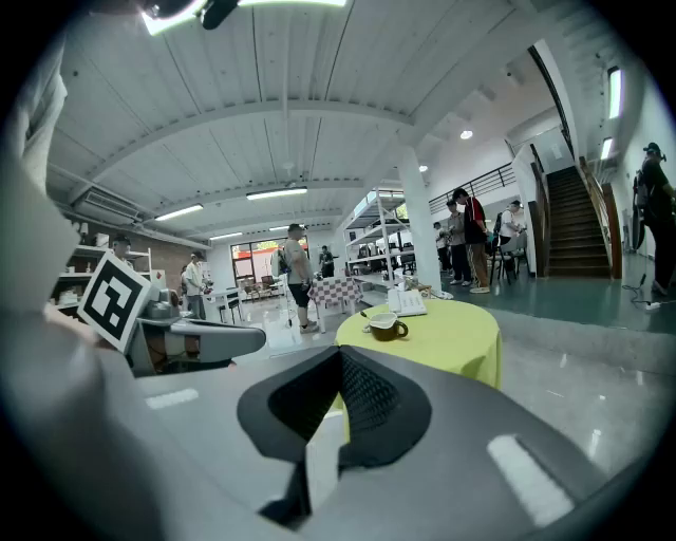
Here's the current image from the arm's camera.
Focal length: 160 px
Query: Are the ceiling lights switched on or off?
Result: The ceiling lights are switched on.
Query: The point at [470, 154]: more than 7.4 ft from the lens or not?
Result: Yes
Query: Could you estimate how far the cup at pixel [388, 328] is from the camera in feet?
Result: 1.5 ft
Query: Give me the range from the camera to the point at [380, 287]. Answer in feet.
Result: 12.5 ft
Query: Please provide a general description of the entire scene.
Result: The photograph shows a spacious indoor room with a white ceiling, a glossy floor and a staircase on the right, viewed through a wide-angle lens. A round table with a yellow-green cloth stands near the gripper, and several people are standing around the room. Shelving and further furniture are visible in the background.
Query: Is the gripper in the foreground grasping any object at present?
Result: No, the gripper does not appear to be grasping any object.
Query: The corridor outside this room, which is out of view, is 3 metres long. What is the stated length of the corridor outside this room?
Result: The corridor is stated to be 3 metres long.
